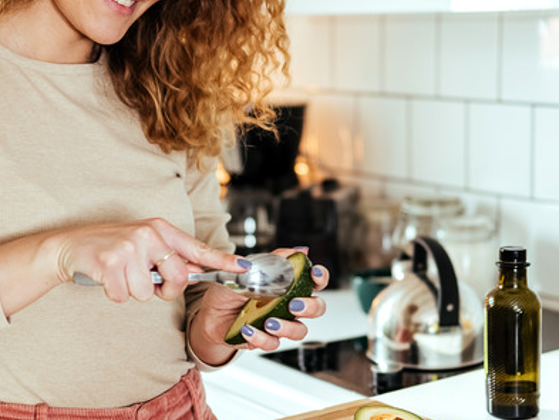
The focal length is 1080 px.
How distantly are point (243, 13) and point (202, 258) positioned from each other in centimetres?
53

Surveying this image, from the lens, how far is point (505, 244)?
86.1 inches

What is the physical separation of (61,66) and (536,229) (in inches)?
44.3

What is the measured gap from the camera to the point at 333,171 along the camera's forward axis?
104 inches

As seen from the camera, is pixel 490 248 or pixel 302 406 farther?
pixel 490 248

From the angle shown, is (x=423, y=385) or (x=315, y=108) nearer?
(x=423, y=385)

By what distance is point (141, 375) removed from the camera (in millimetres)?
1332

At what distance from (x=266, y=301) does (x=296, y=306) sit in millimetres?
51

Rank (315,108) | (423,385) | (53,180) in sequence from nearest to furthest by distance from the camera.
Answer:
(53,180)
(423,385)
(315,108)

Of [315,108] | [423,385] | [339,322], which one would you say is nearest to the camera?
[423,385]

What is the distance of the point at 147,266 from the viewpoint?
1.09m

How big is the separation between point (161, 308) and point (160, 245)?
29 centimetres

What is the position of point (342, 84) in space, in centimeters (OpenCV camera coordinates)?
(15, -30, 257)

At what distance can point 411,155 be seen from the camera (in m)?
2.39

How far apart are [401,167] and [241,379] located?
76cm

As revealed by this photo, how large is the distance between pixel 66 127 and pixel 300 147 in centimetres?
139

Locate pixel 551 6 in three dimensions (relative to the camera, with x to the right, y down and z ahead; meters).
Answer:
(0.42, -0.32, 1.69)

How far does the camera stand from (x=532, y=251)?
2.13 metres

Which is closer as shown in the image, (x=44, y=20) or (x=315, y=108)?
(x=44, y=20)

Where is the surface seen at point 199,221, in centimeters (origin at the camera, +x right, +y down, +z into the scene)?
(-11, 2, 152)

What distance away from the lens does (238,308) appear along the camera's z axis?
1.40 meters

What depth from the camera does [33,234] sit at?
1.24 m

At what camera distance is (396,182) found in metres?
2.45
